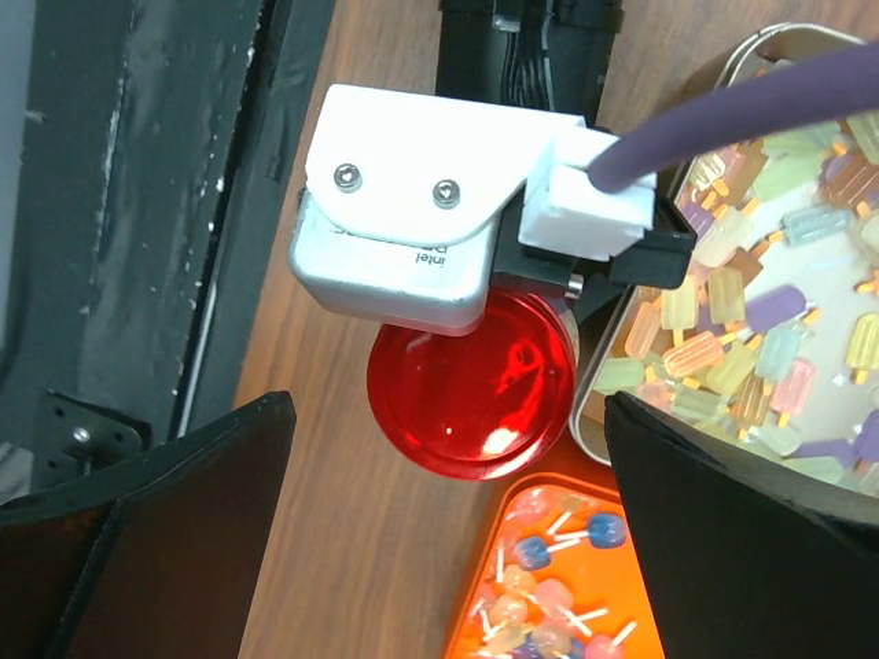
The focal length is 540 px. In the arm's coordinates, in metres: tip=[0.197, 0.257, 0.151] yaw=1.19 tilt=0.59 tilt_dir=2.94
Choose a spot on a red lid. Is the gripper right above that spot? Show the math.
Red lid: pixel (471, 405)
Going straight down, the gripper lands at: (448, 392)
Error right in the image ≈ 0.007 m
Error up in the image ≈ -0.004 m
Image right, in the arm's axes = (cos(yaw), sin(yaw)) = (cos(1.19), sin(1.19)) = (0.372, 0.928)
Image up, in the arm's axes = (-sin(yaw), cos(yaw)) = (-0.928, 0.372)
Move = error right × image right + error up × image up = 0.007 × (0.372, 0.928) + (-0.004) × (-0.928, 0.372) = (0.006, 0.005) m
Goal = tip + move = (0.197, 0.257) + (0.006, 0.005) = (0.203, 0.262) m
Distance to move = √(0.006² + 0.005²) = 0.008 m
Lined up (within 0.02 m)? 0.008 < 0.02, so yes
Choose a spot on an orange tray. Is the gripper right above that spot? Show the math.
Orange tray: pixel (602, 577)
Going straight down, the gripper lands at: (448, 392)
Error right in the image ≈ 0.076 m
Error up in the image ≈ -0.170 m
Image right, in the arm's axes = (cos(yaw), sin(yaw)) = (cos(1.19), sin(1.19)) = (0.372, 0.928)
Image up, in the arm's axes = (-sin(yaw), cos(yaw)) = (-0.928, 0.372)
Move = error right × image right + error up × image up = 0.076 × (0.372, 0.928) + (-0.170) × (-0.928, 0.372) = (0.186, 0.007) m
Goal = tip + move = (0.197, 0.257) + (0.186, 0.007) = (0.383, 0.264) m
Distance to move = √(0.186² + 0.007²) = 0.186 m
Lined up (within 0.02 m)? 0.186 ≥ 0.02, so no
